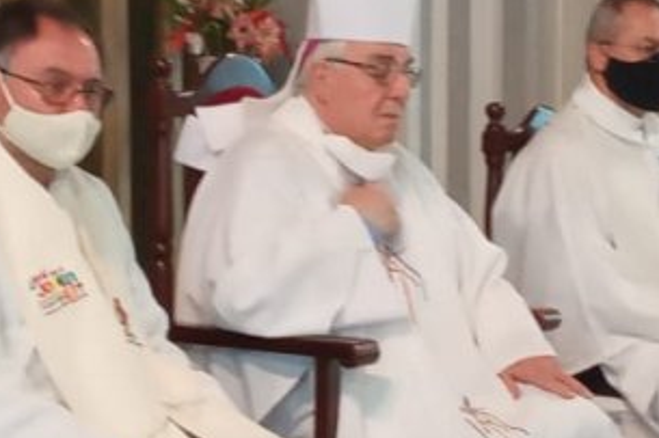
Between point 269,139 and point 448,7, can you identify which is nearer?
point 269,139

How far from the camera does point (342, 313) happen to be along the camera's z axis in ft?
20.7

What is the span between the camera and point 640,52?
805cm

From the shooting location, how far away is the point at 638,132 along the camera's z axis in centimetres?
822

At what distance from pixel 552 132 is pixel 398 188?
47.6 inches

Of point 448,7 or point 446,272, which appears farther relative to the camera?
point 448,7

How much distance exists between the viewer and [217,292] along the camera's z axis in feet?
20.9

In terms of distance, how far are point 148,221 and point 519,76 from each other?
177cm

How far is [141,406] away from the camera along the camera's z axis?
5.69 m

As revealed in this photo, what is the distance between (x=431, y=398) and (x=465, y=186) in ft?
15.9

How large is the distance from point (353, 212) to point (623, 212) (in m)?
1.69

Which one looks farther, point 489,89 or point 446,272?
point 489,89

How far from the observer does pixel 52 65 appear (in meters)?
5.67

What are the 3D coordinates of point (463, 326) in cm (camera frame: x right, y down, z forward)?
(28, 23, 686)

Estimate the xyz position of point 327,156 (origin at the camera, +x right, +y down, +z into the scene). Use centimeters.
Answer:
(0, -13, 677)

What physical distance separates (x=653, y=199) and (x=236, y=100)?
4.80ft

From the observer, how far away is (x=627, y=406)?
7801 mm

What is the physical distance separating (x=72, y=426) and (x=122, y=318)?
0.62 m

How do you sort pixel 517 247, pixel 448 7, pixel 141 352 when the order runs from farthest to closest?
pixel 448 7, pixel 517 247, pixel 141 352

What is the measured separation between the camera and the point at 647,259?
316 inches

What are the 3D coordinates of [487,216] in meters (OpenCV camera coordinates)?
(0.40, -0.01, 8.34)

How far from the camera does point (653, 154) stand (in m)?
8.29

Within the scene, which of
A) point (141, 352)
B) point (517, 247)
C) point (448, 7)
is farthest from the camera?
point (448, 7)
